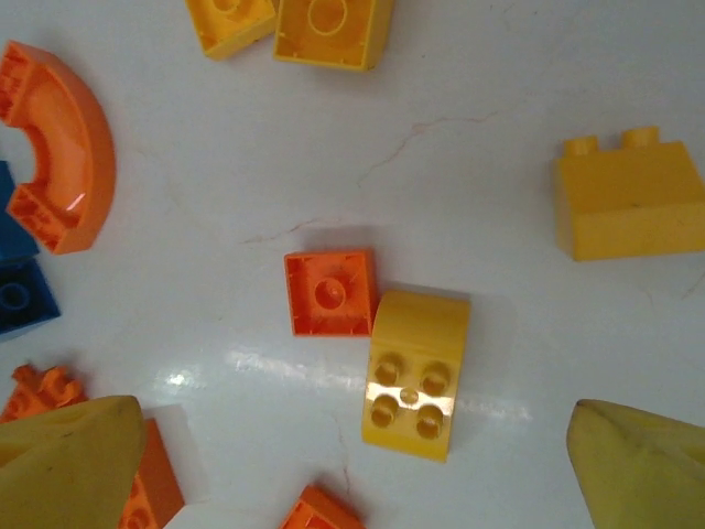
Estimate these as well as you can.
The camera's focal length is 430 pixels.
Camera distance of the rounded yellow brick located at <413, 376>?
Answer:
146 millimeters
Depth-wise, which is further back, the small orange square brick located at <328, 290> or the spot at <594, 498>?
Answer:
the small orange square brick located at <328, 290>
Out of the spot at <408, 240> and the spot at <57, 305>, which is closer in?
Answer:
the spot at <408, 240>
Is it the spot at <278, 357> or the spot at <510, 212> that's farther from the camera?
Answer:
the spot at <278, 357>
